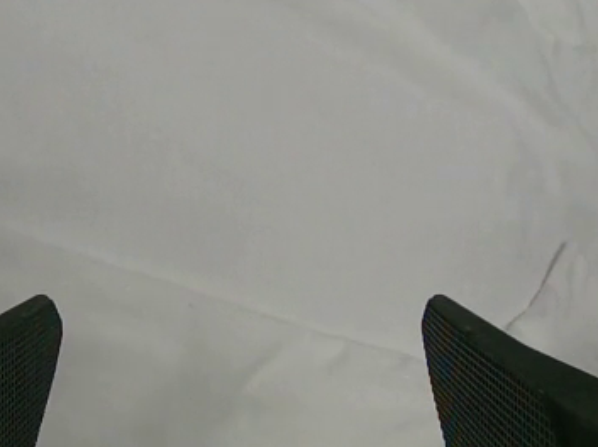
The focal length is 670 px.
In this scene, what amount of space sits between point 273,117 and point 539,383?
20.7 cm

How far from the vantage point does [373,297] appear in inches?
11.92

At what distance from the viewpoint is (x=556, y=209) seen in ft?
1.415

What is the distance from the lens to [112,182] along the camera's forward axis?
22.7 cm

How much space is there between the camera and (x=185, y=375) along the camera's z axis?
231mm

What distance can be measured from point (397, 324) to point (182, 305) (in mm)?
116

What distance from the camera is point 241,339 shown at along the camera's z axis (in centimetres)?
25.0

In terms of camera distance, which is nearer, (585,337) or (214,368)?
(214,368)

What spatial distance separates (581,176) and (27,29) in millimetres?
377

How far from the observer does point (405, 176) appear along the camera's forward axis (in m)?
0.336

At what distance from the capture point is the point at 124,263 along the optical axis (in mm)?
224

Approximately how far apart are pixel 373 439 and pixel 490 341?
18.6 centimetres

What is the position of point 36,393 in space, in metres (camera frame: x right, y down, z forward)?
(-0.053, 0.035, 0.132)

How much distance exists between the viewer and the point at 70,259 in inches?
8.34

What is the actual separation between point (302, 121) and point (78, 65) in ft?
0.339

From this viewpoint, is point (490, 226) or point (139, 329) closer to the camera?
point (139, 329)

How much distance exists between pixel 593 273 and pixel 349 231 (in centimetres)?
22.8

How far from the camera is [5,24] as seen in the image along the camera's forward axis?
21.2 centimetres

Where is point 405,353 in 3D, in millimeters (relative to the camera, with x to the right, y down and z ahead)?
(49, 60, 310)

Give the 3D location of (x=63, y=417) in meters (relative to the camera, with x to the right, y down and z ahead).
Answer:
(-0.073, 0.060, 0.200)

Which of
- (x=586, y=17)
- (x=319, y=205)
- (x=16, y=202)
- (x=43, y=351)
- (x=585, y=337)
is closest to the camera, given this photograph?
(x=43, y=351)

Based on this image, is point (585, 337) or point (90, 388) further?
point (585, 337)

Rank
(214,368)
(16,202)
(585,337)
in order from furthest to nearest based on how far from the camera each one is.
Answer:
(585,337), (214,368), (16,202)
